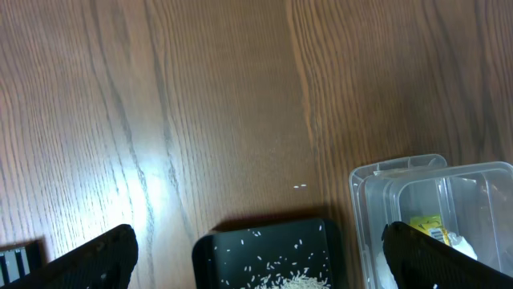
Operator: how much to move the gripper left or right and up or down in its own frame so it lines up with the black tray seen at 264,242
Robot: Right by 1.0 cm / down by 20.8 cm.
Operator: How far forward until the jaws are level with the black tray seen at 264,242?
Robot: 19.5 cm.
